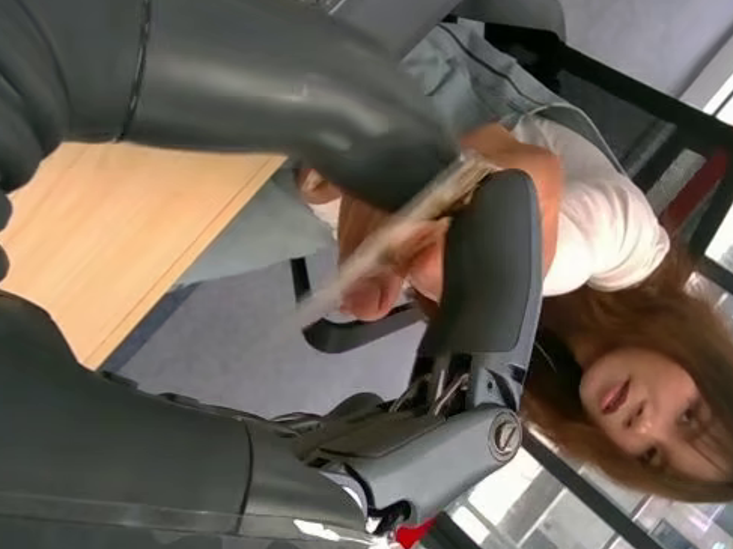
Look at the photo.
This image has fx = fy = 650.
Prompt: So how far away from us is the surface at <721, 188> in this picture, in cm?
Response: 95.2 centimetres

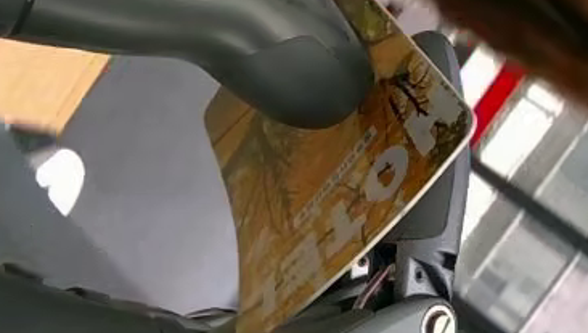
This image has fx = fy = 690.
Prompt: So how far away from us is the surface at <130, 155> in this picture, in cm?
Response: 212.7 centimetres

